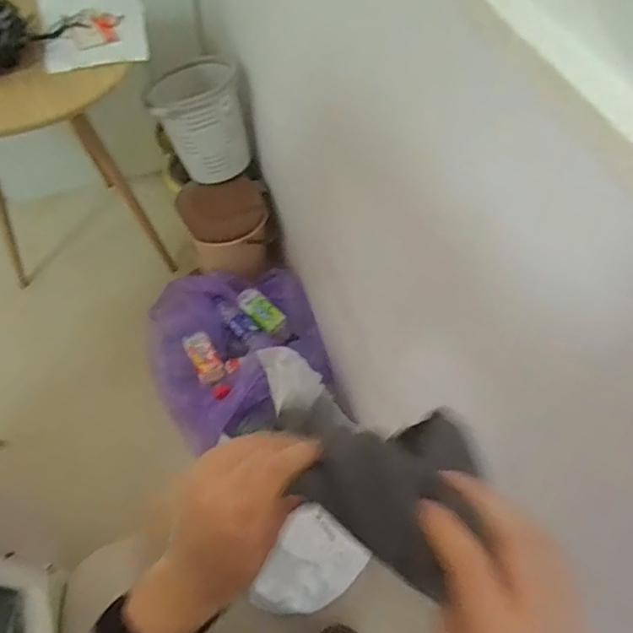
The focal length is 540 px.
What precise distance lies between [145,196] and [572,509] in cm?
159.6

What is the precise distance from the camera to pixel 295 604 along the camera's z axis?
3.537ft

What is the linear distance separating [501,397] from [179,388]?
1.054 m

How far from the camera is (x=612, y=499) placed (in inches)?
18.84

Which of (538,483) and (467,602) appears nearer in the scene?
(467,602)

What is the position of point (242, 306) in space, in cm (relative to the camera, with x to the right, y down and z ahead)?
(-20.8, -2.7, 151.0)

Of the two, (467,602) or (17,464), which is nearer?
(467,602)

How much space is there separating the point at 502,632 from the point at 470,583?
0.074 ft

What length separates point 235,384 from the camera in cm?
143.5

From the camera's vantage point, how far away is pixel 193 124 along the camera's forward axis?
4.494 ft

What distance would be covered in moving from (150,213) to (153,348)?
0.482 metres

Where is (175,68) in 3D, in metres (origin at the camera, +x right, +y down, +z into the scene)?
(-0.377, -0.661, 1.428)

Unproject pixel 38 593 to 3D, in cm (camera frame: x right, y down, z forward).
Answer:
(-38.5, 38.4, 74.2)

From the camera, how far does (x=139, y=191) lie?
5.705 feet

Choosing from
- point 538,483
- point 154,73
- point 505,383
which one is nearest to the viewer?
point 538,483

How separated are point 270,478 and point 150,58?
4.444 ft

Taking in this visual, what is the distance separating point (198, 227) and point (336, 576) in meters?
0.900

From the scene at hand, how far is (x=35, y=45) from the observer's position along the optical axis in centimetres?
122.7

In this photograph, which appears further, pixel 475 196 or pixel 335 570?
pixel 335 570

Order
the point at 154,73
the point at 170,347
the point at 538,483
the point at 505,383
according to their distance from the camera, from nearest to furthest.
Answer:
the point at 538,483 → the point at 505,383 → the point at 154,73 → the point at 170,347

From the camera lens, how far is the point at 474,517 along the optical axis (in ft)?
0.848

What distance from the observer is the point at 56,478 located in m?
1.466

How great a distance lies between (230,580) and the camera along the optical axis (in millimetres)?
318
